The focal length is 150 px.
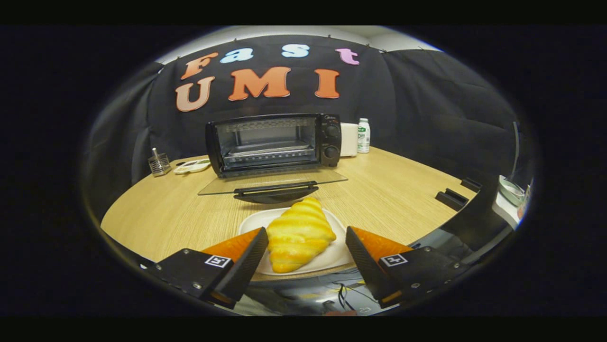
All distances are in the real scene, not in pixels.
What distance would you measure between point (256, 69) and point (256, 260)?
107.7 centimetres

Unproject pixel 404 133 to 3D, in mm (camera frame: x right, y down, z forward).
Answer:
(729, -348, 948)

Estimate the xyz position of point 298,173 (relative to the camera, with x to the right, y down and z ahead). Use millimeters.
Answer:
(-28, -2, 431)

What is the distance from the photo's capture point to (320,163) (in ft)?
1.413

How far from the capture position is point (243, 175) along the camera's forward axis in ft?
1.359

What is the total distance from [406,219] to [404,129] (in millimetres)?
1042

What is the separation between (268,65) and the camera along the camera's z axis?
2.327ft

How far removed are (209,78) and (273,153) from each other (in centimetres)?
90.1

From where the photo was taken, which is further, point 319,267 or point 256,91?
point 256,91

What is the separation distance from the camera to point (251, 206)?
26.5 cm

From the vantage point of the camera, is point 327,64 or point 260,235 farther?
point 327,64

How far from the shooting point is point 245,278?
2.81 inches

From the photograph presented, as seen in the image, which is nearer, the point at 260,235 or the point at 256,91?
the point at 260,235

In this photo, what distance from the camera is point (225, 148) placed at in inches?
15.17

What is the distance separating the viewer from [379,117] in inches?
37.96

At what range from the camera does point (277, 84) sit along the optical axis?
788mm

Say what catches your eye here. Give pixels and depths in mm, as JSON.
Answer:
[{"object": "croissant", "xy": [299, 233], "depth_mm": 144}]

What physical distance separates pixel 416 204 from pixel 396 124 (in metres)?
1.032
